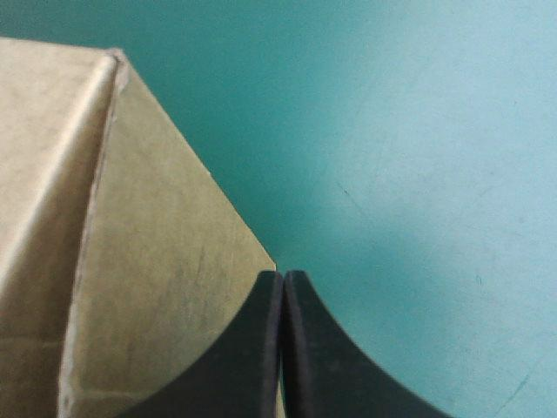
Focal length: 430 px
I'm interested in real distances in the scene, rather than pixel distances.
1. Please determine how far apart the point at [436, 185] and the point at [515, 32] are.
9.0 cm
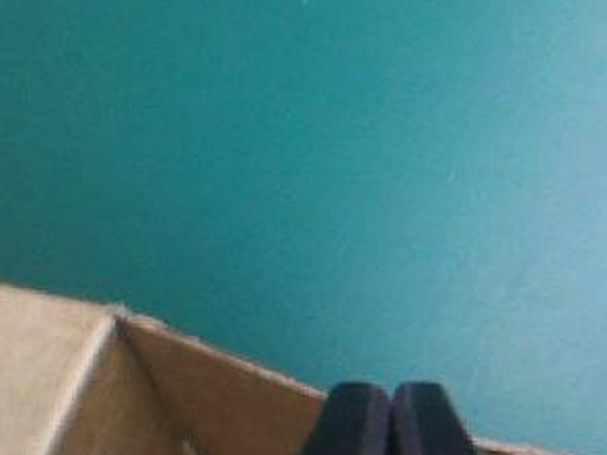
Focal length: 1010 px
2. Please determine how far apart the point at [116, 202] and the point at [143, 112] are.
3.8 cm
